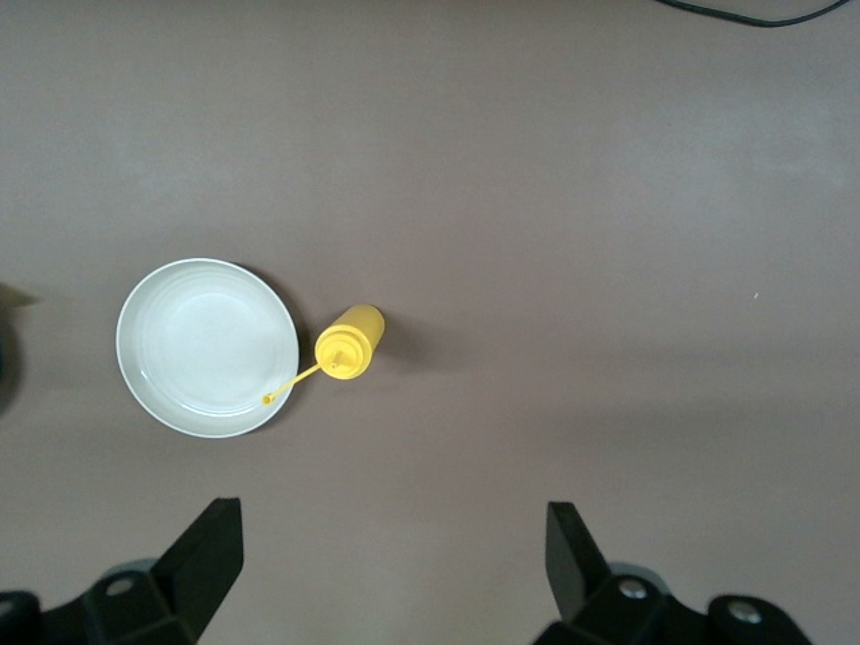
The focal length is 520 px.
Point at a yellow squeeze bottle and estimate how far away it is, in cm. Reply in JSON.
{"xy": [352, 343], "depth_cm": 43.3}
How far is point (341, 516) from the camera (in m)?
0.616
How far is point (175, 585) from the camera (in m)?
0.113
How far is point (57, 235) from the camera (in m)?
0.566
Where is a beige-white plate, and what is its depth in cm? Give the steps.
Position in the image: (208, 347)
Edges: (116, 348), (298, 348)
Apparent span = 298 - 116 = 182 px
Real span ≈ 19.9 cm
Depth = focal length × real span / apparent span = 520 × 19.9 / 182 = 56.9 cm
